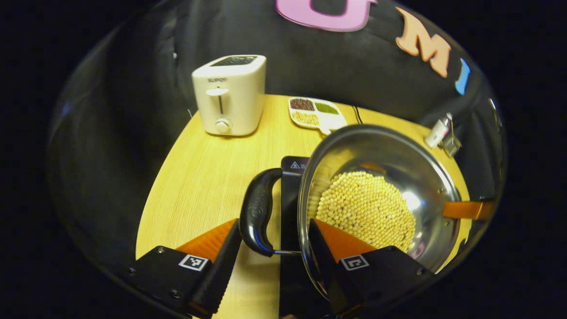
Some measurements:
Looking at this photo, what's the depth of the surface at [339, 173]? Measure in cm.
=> 20.8 cm
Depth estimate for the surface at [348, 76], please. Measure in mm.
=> 396 mm
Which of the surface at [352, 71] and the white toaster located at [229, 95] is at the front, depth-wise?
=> the white toaster located at [229, 95]
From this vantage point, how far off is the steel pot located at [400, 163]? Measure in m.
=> 0.200 m
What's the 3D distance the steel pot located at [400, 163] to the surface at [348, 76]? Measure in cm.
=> 36.7 cm
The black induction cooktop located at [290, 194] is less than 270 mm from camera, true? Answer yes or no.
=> yes
